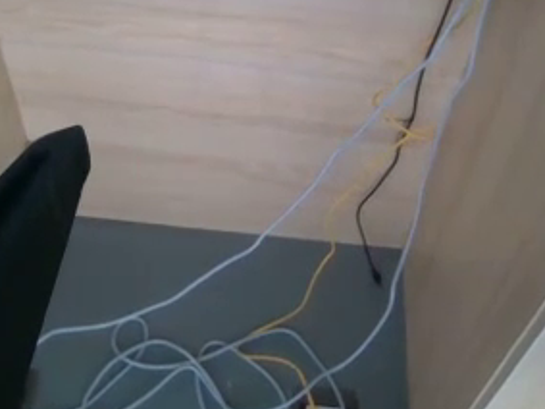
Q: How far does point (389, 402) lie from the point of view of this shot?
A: 1.086 m
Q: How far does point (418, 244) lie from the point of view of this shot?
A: 1.121 m
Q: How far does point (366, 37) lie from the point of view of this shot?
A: 0.916 m
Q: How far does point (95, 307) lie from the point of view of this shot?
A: 1.168 m
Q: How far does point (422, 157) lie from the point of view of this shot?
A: 1.074 m
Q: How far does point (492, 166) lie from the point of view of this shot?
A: 0.787 m
